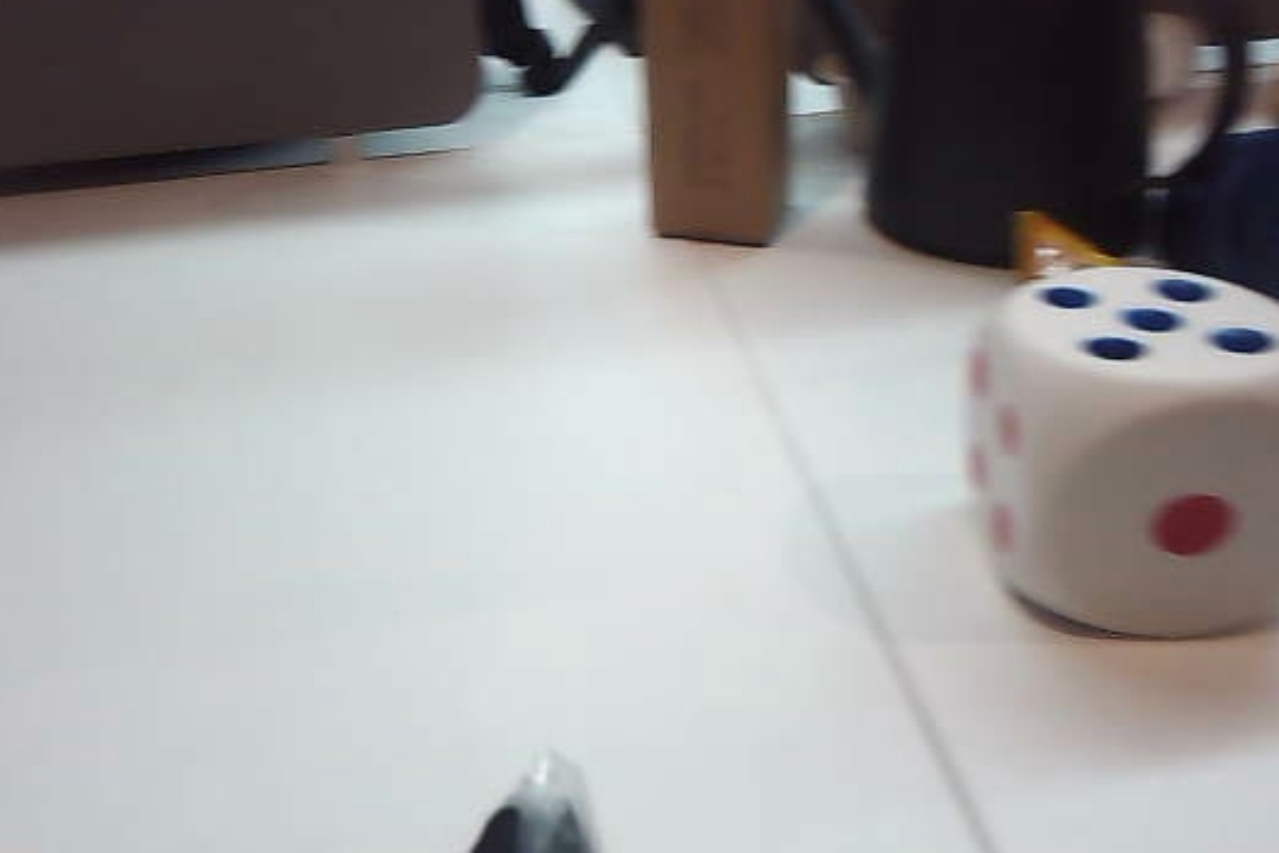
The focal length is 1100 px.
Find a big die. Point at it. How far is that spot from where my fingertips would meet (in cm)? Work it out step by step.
Where the fingertips would meet: at (535, 823), depth ≈ 9.6 cm
Big die: at (1153, 453), depth ≈ 28.4 cm
Ahead = object depth − fingertip depth = 28.4 − 9.6 = 18.8 cm
Right of the fingertips ≈ 14.1 cm
Down from the fingertips ≈ -2.2 cm
Straight-line distance = √(ahead² + right² + down²) = √(18.8² + 14.1² + (-2.2)²) = 23.6 cm
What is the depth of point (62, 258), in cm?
62.4
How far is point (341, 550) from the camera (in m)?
0.376
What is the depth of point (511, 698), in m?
0.312
